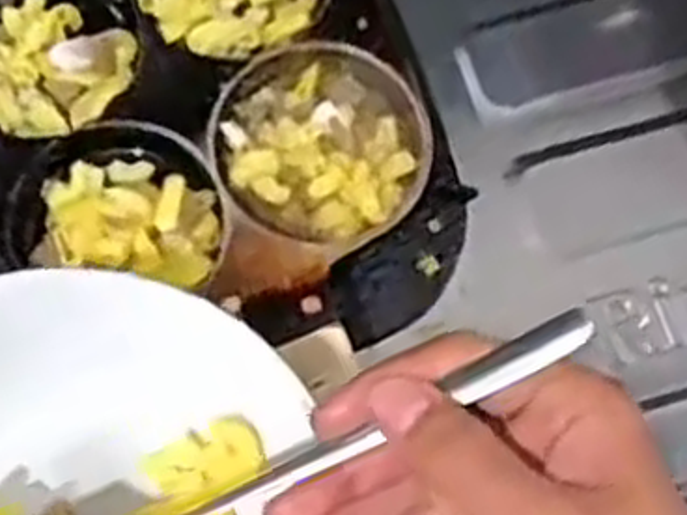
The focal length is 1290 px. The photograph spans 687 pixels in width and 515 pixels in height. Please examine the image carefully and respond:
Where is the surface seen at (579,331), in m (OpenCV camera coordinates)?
(0.065, 0.021, 0.360)

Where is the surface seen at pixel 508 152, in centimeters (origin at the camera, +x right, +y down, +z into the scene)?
(7.4, -4.7, 58.9)

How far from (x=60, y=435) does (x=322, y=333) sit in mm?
120

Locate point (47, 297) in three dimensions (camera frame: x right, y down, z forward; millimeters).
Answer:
(-99, 13, 423)

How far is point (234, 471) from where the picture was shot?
16.48 inches

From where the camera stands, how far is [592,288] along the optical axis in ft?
1.875

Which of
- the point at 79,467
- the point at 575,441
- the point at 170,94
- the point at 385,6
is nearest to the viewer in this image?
the point at 575,441

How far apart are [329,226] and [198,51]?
9.6cm

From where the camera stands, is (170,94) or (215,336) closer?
(215,336)

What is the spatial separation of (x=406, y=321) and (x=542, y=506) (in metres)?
0.239

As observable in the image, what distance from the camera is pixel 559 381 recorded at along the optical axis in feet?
1.164

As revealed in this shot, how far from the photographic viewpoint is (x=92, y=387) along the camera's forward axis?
1.393 feet

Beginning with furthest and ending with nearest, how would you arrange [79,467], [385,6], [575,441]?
[385,6] > [79,467] > [575,441]

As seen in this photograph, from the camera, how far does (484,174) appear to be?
23.16 inches

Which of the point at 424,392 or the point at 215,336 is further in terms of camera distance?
the point at 215,336

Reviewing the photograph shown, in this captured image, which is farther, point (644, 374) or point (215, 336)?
point (644, 374)

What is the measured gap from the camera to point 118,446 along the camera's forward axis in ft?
1.398

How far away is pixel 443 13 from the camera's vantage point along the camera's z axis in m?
0.612

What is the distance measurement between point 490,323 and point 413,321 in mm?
34

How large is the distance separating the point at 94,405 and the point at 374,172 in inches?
6.97

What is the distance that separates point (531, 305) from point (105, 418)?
0.719 feet

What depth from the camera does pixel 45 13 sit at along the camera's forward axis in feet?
1.818

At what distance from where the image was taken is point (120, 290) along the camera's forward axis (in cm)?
42.7
